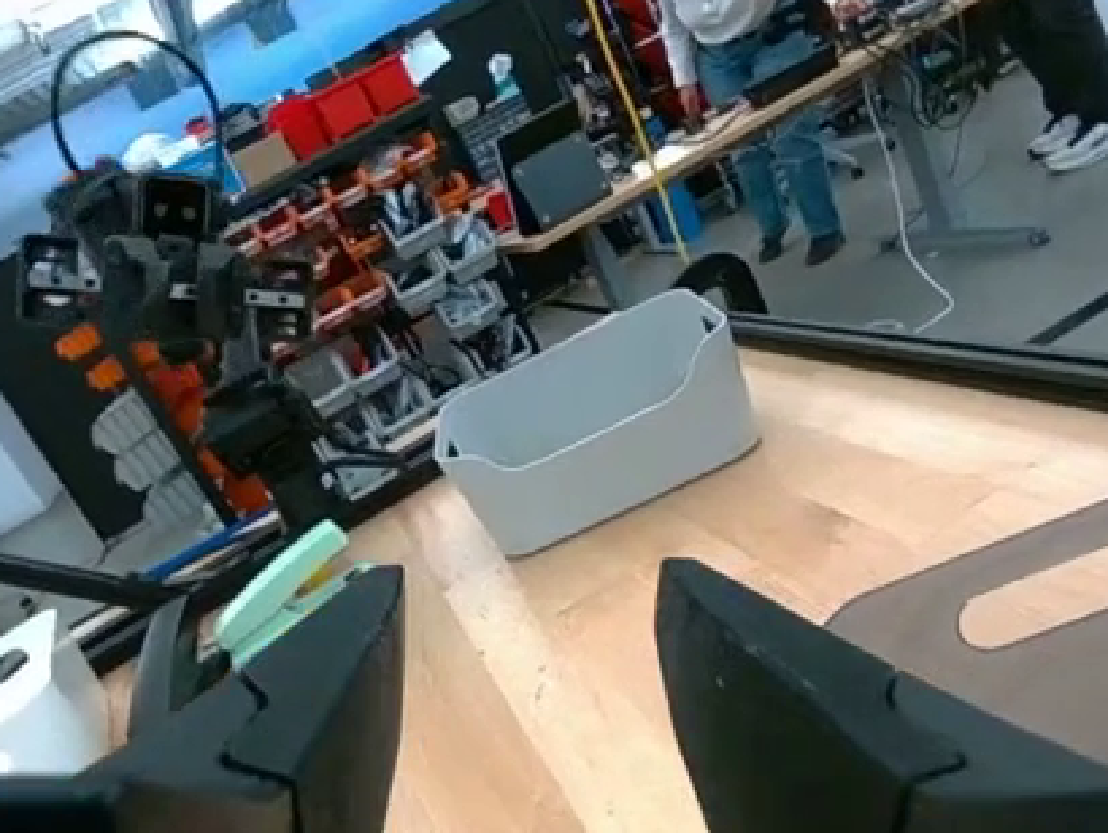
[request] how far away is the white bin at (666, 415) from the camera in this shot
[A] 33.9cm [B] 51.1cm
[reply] B
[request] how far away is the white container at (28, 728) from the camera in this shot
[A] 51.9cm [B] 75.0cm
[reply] A
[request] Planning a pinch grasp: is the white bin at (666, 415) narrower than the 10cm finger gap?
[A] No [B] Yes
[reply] A
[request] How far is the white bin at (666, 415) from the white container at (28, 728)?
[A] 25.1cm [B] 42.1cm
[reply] B
